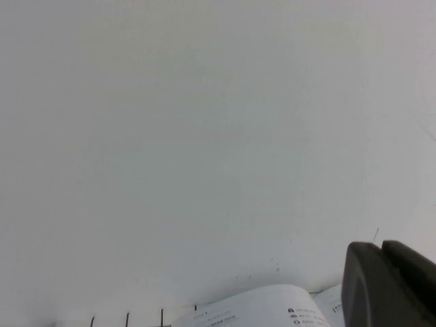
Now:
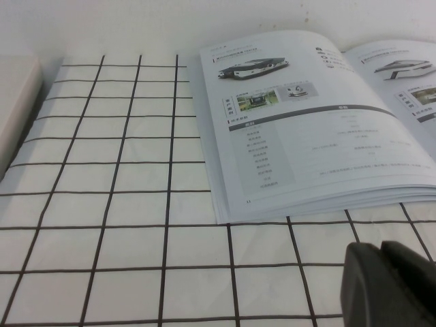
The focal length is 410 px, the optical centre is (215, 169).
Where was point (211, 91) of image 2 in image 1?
out of view
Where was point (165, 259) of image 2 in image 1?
out of view
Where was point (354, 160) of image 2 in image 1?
out of view
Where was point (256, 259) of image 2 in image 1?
out of view
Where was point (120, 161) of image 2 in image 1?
out of view
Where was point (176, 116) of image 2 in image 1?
out of view
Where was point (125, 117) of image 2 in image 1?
out of view
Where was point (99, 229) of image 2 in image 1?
out of view
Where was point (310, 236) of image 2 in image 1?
out of view
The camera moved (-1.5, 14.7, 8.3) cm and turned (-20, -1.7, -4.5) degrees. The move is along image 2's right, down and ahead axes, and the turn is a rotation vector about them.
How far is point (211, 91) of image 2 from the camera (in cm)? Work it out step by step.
Match in image 1: out of view, so can't triangulate
Estimated depth ≈ 47.1 cm
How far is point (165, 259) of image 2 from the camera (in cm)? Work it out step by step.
Match in image 1: out of view, so can't triangulate
Estimated depth ≈ 30.6 cm
